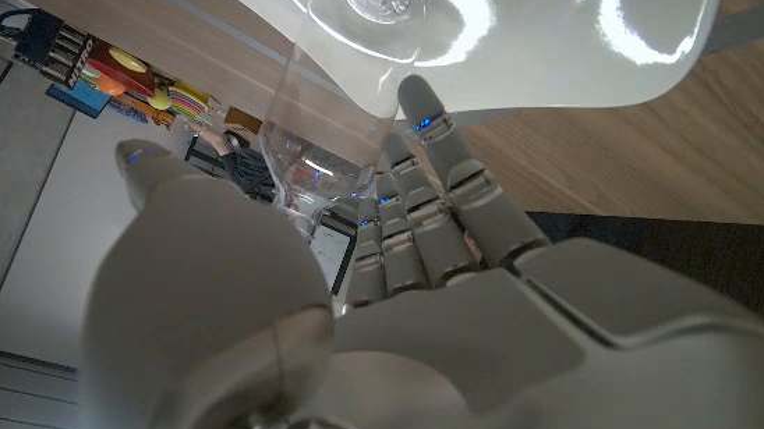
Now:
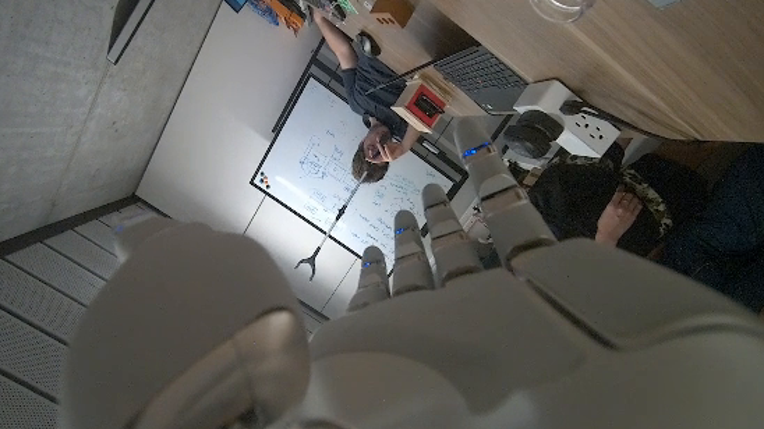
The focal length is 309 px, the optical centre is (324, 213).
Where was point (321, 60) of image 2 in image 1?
[199, 150]
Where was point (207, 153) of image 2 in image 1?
[79, 269]
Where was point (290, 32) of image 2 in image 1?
[162, 127]
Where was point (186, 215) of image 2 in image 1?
[59, 349]
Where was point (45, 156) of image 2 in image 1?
out of view
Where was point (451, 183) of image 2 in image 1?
[348, 237]
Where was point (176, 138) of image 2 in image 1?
[34, 261]
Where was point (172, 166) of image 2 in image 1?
[32, 293]
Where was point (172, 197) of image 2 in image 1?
[36, 332]
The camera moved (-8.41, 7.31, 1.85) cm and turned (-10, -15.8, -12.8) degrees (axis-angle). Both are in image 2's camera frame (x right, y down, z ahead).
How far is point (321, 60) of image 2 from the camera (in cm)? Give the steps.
Match in image 1: (199, 150)
Lens distortion: small, but non-square pixels can throw off triangulation
Depth by eye ≈ 189.7 cm
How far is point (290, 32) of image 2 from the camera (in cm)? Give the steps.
Match in image 1: (162, 127)
Lens distortion: small, but non-square pixels can throw off triangulation
Depth by eye ≈ 212.2 cm
